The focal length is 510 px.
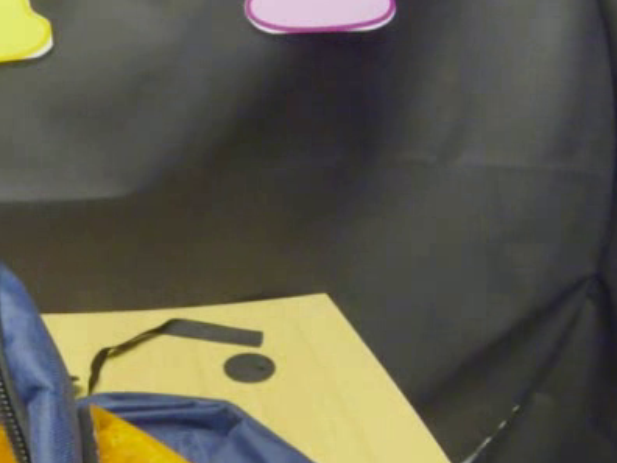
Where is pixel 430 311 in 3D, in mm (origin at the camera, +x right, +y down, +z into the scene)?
(178, 116, 690)

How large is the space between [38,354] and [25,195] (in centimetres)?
45.3

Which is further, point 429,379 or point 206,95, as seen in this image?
point 429,379

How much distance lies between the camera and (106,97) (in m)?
0.486

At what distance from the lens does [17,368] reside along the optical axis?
0.110 metres

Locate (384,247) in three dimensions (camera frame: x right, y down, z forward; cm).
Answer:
(10.0, 2.1, 66.1)

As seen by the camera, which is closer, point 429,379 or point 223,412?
point 223,412

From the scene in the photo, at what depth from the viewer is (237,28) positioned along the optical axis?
0.491m

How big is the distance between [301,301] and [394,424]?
0.863 feet

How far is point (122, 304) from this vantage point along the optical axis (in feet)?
1.975

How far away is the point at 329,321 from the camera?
647mm

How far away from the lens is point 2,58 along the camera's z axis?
1.461 feet

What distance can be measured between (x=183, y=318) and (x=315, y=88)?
0.344m

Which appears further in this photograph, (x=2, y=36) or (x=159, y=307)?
(x=159, y=307)

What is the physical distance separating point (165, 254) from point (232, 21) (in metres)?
0.309

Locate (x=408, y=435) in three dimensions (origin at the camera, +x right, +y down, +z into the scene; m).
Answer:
(0.118, 0.209, 0.454)

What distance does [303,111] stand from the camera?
1.810 feet

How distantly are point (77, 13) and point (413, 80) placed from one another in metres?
0.382

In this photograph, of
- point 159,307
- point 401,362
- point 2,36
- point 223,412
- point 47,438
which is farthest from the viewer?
point 401,362

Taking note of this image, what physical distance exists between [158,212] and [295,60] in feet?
0.798

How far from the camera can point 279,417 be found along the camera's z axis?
1.511 feet

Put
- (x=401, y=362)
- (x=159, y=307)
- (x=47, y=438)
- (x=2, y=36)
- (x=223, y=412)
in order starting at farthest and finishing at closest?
(x=401, y=362) > (x=159, y=307) > (x=2, y=36) > (x=223, y=412) > (x=47, y=438)

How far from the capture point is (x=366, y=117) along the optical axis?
578 mm
